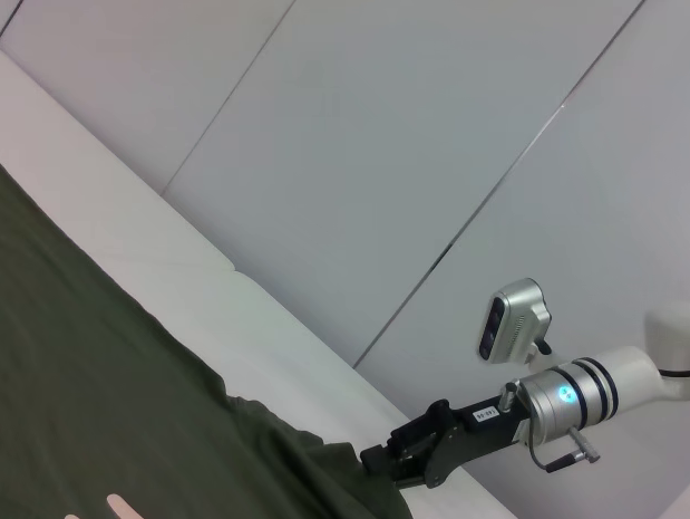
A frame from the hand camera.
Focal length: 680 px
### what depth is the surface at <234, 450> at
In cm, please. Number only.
48.2

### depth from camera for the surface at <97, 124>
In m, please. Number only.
1.005

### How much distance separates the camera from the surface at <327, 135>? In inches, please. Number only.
35.6

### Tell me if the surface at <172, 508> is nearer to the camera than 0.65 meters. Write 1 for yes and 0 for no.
1

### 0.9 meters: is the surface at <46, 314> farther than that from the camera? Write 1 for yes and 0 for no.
0

